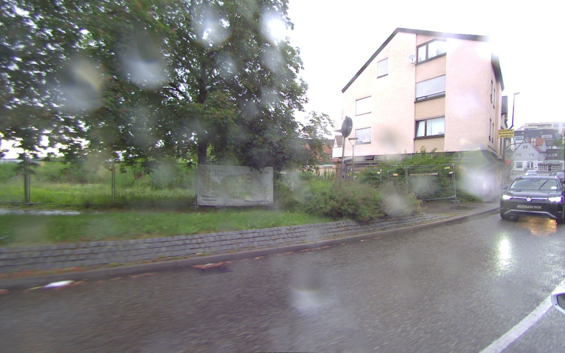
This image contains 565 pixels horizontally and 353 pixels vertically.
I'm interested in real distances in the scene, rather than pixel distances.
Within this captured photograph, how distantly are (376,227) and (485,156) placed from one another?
17594 millimetres

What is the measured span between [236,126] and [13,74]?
21.0 feet

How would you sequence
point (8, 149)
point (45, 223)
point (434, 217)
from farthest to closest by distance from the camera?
point (434, 217) → point (8, 149) → point (45, 223)

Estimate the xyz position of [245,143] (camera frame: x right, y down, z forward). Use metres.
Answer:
(-1.63, -1.41, 12.24)

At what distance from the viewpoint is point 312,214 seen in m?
8.52

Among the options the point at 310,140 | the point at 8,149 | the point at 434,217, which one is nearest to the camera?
the point at 8,149

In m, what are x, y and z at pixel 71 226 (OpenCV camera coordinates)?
(-3.94, 0.85, 5.37)

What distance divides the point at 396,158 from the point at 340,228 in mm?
13859

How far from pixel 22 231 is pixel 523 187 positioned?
14.6 meters

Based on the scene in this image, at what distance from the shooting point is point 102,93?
6.18m

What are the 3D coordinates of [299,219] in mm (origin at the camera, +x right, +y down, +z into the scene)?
(370, 996, 7458)

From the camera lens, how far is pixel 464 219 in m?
10.6

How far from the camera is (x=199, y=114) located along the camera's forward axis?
410 inches

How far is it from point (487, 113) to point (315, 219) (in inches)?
794

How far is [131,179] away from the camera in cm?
2175

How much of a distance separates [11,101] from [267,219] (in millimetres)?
5867

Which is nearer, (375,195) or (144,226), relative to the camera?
(144,226)

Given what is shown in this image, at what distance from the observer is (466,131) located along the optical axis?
1872 cm

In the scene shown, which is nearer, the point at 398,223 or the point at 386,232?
the point at 386,232

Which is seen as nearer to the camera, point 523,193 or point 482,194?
point 523,193

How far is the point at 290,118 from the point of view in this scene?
1209 cm

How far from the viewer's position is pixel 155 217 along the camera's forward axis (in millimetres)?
6231

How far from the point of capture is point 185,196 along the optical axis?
15257 mm
